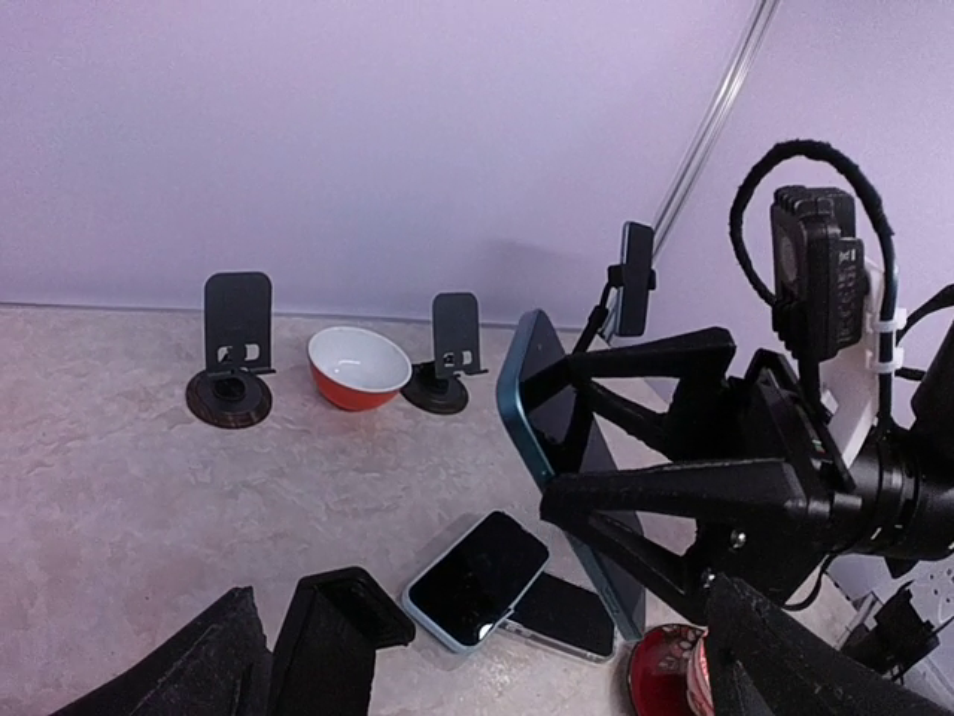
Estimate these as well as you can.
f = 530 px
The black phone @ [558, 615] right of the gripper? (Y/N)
Y

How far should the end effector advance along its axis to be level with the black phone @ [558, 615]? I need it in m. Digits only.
0.222

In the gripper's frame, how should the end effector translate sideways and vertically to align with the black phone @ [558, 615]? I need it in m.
right: 0.071, down: 0.306

